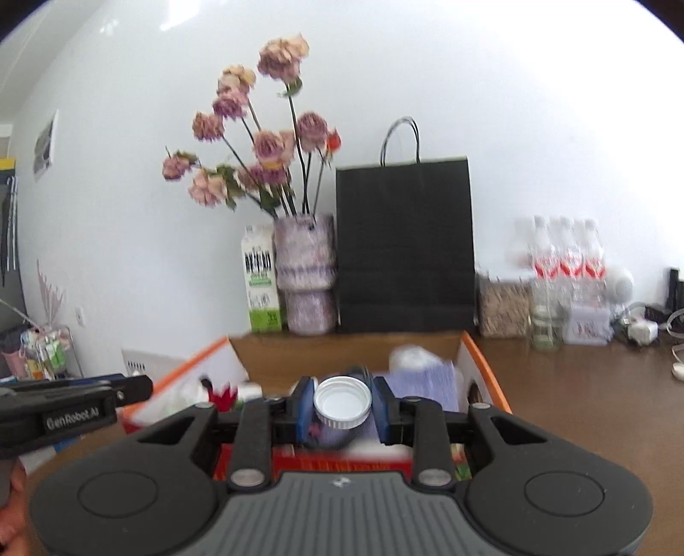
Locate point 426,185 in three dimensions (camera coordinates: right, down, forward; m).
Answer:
(0.147, -0.219, 0.520)

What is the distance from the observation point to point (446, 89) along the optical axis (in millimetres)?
536

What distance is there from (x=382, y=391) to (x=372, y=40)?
781mm

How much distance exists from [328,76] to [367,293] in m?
0.52

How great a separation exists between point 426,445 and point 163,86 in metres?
1.17

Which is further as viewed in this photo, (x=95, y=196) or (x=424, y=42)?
(x=95, y=196)

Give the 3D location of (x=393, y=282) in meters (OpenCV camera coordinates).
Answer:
(0.093, -0.049, 0.576)

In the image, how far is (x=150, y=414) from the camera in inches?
10.02

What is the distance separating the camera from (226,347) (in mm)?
424

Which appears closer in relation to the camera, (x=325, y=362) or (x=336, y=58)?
(x=325, y=362)

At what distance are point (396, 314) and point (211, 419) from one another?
0.52 m

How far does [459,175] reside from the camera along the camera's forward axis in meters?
0.48

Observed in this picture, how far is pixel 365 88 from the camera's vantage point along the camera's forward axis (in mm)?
585

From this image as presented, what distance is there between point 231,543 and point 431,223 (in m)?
0.56

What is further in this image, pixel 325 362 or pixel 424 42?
pixel 424 42

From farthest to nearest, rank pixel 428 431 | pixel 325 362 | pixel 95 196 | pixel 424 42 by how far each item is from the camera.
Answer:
pixel 95 196, pixel 424 42, pixel 325 362, pixel 428 431

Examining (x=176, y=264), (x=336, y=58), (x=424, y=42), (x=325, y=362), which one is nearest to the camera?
(x=325, y=362)

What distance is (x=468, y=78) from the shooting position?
0.51 meters

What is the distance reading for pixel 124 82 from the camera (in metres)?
0.76

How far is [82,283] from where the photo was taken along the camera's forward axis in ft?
3.58

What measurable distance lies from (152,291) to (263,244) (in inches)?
21.50

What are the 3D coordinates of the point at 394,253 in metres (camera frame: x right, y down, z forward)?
(0.093, -0.100, 0.566)

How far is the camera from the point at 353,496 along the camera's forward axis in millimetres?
51
